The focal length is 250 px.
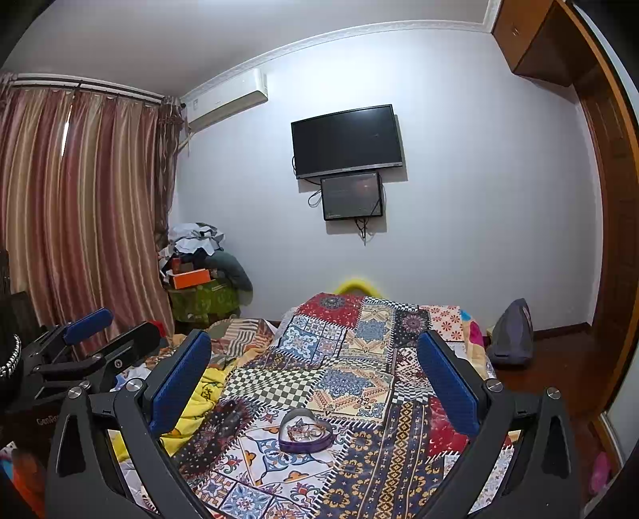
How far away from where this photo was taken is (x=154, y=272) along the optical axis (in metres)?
1.750

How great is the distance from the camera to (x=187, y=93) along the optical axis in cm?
186.1

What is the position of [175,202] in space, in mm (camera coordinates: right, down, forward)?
(-1369, -615, 2150)

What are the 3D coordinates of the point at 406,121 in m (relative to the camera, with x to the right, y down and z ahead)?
(0.622, -0.934, 1.343)

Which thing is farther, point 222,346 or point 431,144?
point 431,144

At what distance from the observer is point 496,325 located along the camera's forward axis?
4.191 ft

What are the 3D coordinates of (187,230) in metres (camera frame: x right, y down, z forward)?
(-0.984, -0.262, 1.776)

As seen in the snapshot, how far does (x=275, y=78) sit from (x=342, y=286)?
1767 mm

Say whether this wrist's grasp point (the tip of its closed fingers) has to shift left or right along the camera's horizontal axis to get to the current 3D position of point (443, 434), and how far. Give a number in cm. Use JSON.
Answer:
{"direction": "right", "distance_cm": 22.9}

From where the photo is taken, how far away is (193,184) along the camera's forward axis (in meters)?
2.056

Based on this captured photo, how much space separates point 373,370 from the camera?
0.605m

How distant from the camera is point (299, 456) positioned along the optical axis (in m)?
0.333

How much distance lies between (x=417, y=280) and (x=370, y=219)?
1.680 feet

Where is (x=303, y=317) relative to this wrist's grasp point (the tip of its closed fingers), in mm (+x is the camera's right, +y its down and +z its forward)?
(-32, 168, 800)

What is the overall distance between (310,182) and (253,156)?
1.792ft

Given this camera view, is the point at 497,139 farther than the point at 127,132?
No

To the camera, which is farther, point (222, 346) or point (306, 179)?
point (306, 179)

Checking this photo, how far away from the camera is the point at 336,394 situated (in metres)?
0.475

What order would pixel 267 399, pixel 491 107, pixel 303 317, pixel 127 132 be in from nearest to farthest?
1. pixel 267 399
2. pixel 303 317
3. pixel 491 107
4. pixel 127 132

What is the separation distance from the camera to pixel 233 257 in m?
1.848

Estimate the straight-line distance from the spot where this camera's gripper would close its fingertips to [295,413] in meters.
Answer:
0.394

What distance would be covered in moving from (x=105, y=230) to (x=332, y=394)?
1.958 meters

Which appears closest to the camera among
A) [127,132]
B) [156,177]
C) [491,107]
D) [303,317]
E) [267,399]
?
[267,399]

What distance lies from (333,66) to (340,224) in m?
1.246

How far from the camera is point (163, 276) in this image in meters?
1.723

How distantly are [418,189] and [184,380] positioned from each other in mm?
1606

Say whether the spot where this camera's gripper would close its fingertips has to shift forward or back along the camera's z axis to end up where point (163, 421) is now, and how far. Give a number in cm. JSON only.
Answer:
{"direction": "back", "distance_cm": 6.4}
